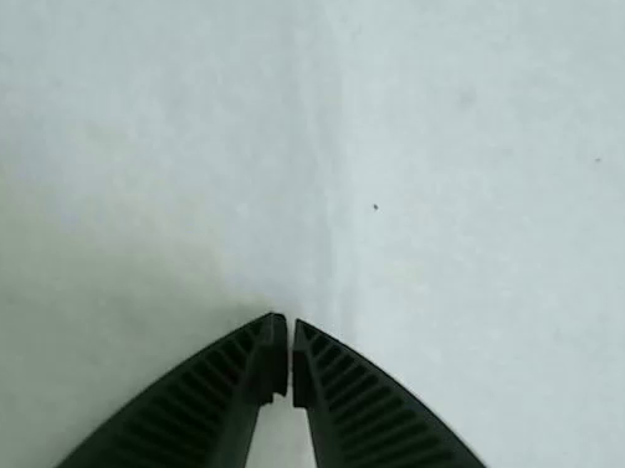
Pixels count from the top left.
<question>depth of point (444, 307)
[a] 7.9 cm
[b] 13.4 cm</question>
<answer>[b]</answer>
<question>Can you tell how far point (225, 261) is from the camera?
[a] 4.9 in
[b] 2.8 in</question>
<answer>[a]</answer>
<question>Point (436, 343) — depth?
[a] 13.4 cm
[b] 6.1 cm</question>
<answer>[a]</answer>
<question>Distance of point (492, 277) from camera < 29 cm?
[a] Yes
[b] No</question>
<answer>[a]</answer>
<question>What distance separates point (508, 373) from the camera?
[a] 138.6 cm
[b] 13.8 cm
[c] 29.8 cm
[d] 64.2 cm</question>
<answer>[b]</answer>
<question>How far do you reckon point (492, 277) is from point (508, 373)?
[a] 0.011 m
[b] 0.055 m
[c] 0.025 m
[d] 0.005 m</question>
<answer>[c]</answer>
